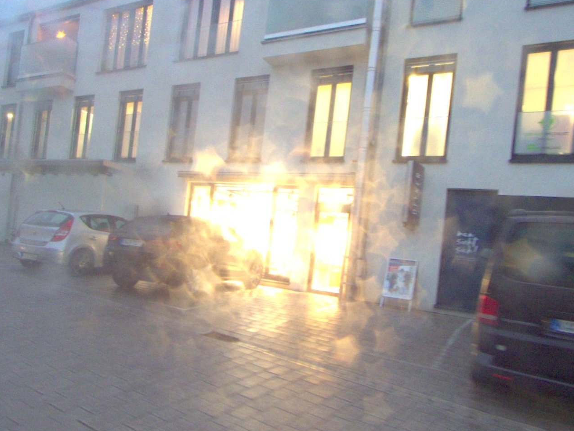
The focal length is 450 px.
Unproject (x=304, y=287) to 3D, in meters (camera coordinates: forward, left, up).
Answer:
(11.82, -0.44, -1.84)

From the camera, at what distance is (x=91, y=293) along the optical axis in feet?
26.2

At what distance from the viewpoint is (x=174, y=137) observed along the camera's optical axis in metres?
14.8

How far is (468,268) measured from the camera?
10292 mm

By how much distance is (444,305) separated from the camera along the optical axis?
407 inches

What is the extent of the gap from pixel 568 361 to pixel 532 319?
1.41 ft

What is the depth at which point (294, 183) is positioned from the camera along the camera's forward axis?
40.4 ft

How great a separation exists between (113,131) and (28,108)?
5.45 m

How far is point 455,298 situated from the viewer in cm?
1030

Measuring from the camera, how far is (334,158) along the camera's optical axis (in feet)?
39.6

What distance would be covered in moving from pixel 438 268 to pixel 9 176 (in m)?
17.6

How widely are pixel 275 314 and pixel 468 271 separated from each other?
16.5 feet

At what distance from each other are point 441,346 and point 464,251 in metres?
4.26

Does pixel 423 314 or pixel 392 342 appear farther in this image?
pixel 423 314

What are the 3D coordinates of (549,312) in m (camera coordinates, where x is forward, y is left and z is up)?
(4.25, -2.44, -0.87)

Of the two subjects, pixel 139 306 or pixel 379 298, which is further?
pixel 379 298

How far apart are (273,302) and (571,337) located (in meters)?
5.53

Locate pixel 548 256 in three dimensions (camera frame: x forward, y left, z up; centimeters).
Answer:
(433, -245, -37)

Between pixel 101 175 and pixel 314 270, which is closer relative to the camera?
pixel 314 270

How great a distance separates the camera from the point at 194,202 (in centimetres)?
1434

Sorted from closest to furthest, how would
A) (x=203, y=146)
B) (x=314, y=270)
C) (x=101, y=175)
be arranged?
(x=314, y=270), (x=203, y=146), (x=101, y=175)

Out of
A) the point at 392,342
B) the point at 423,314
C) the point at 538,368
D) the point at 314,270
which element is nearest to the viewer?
the point at 538,368

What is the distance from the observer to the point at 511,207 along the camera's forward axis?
9866 mm
